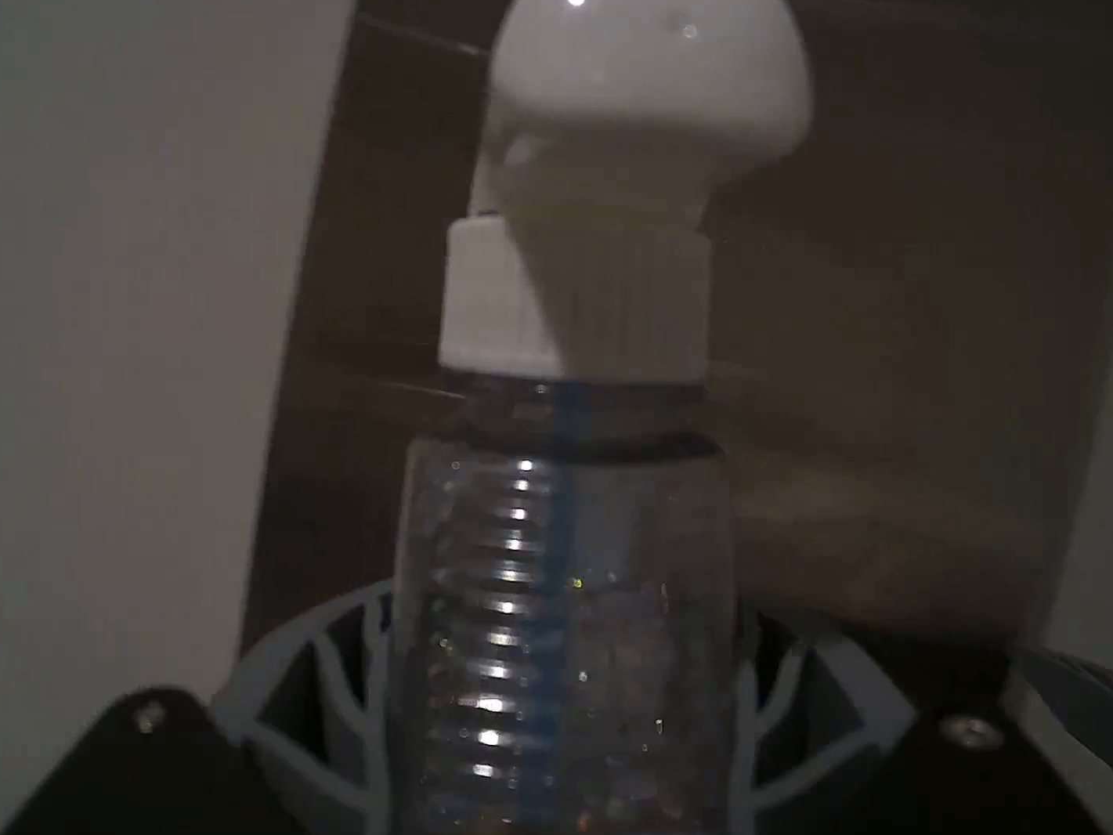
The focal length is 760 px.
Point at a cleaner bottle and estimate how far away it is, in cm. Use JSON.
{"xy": [562, 597], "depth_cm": 8.5}
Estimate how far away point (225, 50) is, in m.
0.32
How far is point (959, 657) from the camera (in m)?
0.28
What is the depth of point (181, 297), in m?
0.33
